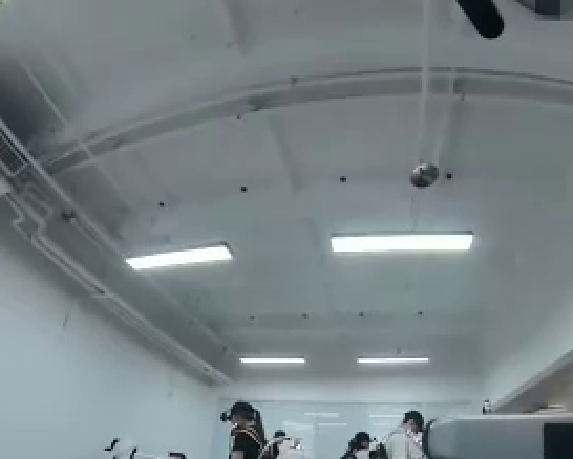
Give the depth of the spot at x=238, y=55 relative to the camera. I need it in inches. The depth is 90.7 in.
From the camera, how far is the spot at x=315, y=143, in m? Roughly 2.936 m from the viewpoint.
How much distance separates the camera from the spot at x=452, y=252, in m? It's 3.660 m away.
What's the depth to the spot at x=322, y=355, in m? Depth: 5.818 m.
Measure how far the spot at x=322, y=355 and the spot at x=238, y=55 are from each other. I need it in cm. Approximately 521.1 cm.
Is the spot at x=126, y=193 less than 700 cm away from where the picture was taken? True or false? true
